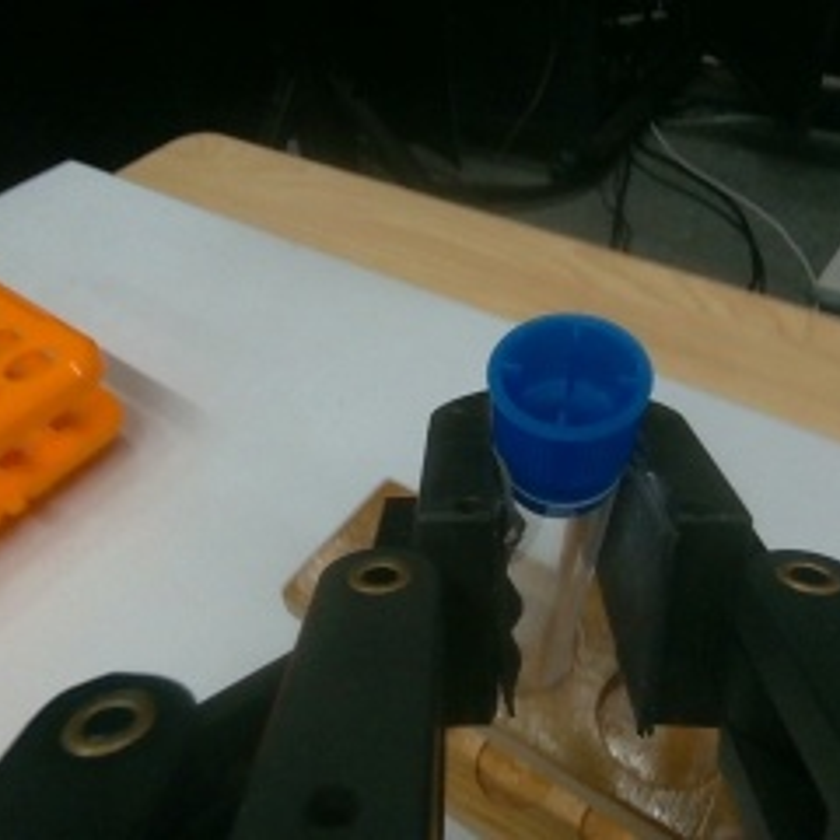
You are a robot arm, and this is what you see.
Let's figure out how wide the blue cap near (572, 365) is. 1.5 centimetres
